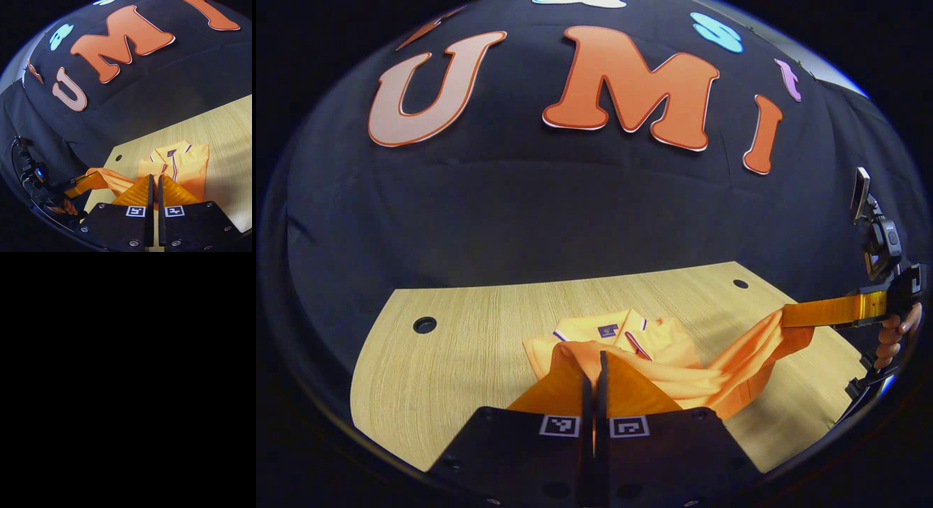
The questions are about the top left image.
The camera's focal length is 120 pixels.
**Question:** Not the pixel distance, the real one: how far is pixel 169,115 from the shirt seen at 184,164?
(A) 154 millimetres
(B) 286 millimetres
(C) 84 millimetres
**Answer:** (B)

**Question:** From the camera, how far is the shirt seen at 184,164?
(A) 519 millimetres
(B) 292 millimetres
**Answer:** (B)

**Question:** Pixel 148,187 or pixel 115,56, farther from camera?
(A) pixel 115,56
(B) pixel 148,187
**Answer:** (A)

